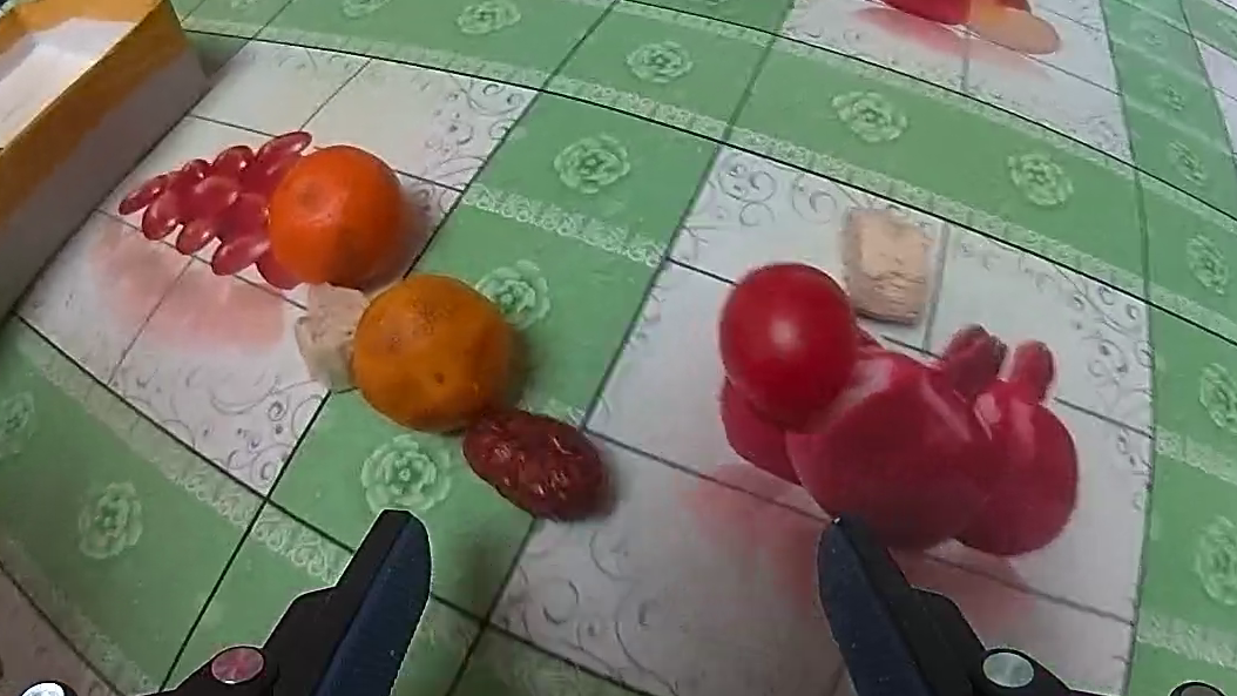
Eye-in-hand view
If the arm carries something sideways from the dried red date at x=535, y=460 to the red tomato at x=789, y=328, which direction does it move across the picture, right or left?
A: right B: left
A: right
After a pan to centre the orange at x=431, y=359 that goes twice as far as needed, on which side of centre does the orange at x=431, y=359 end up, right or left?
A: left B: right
B: right
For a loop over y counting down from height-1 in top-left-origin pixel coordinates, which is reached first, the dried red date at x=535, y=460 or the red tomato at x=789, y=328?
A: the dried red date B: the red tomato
A: the dried red date
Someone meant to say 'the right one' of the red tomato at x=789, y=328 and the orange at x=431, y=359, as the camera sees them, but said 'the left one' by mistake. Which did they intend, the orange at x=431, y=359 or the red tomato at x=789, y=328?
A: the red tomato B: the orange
A: the red tomato
